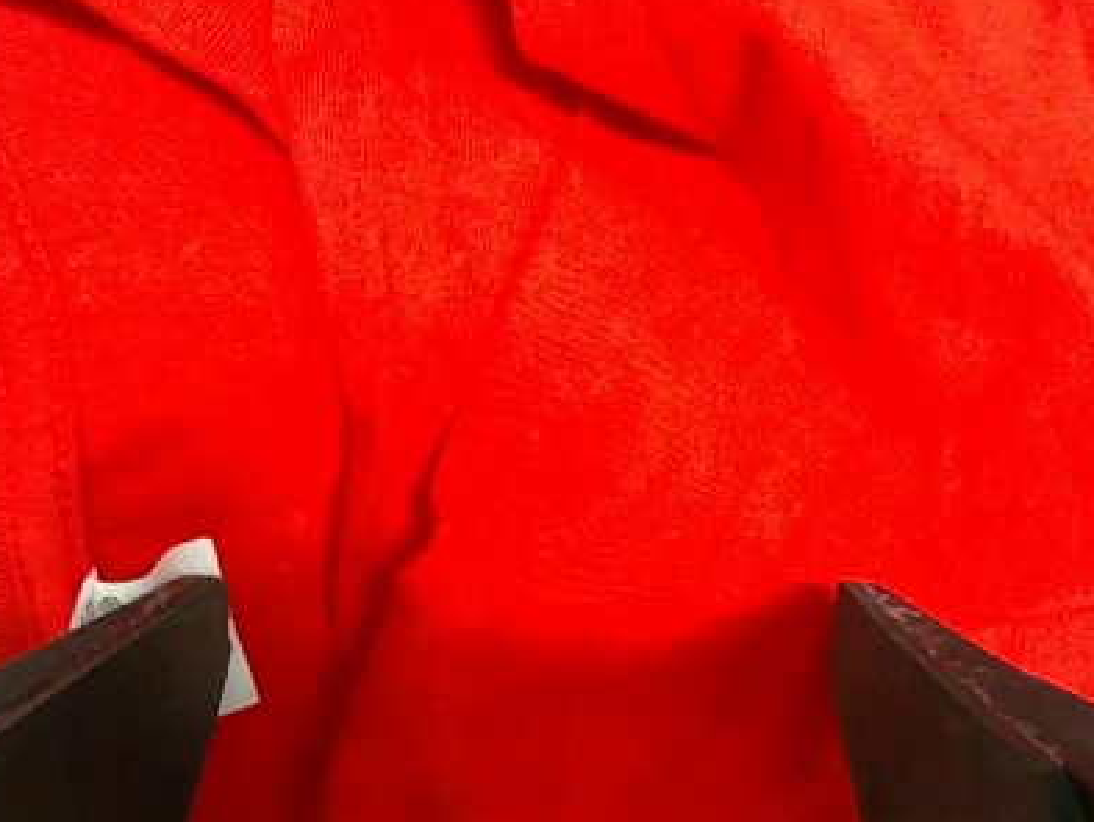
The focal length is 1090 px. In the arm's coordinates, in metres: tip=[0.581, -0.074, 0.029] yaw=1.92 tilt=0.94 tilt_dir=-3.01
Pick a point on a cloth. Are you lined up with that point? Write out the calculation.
Cloth: pixel (528, 723)
Where the gripper would land if lowered straight down: (519, 603)
Gap right in the picture: about 0.002 m
Gap up in the picture: about -0.017 m
Picture right, in the arm's axes = (cos(yaw), sin(yaw)) = (cos(1.92), sin(1.92)) = (-0.342, 0.940)
Picture up, in the arm's axes = (-sin(yaw), cos(yaw)) = (-0.940, -0.342)
Move = gap right * picture right + gap up * picture up = 0.002 * (-0.342, 0.940) + (-0.017) * (-0.940, -0.342) = (0.015, 0.008) m
New position = tip + move = (0.581, -0.074) + (0.015, 0.008) = (0.596, -0.066) m
Distance to move = sqrt(0.015^2 + 0.008^2) = 0.017 m
Lined up (within 0.02 m)? 0.017 < 0.02, so yes
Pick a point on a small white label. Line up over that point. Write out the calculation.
Small white label: pixel (234, 681)
Where the gripper would land if lowered straight down: (519, 603)
Gap right in the picture: about -0.038 m
Gap up in the picture: about -0.010 m
Picture right, in the arm's axes = (cos(yaw), sin(yaw)) = (cos(1.92), sin(1.92)) = (-0.342, 0.940)
Picture up, in the arm's axes = (-sin(yaw), cos(yaw)) = (-0.940, -0.342)
Move = gap right * picture right + gap up * picture up = -0.038 * (-0.342, 0.940) + (-0.010) * (-0.940, -0.342) = (0.022, -0.032) m
New position = tip + move = (0.581, -0.074) + (0.022, -0.032) = (0.603, -0.106) m
Distance to move = sqrt(0.022^2 + (-0.032)^2) = 0.039 m
Lined up before the move (within 0.02 m)? 0.039 >= 0.02, so no
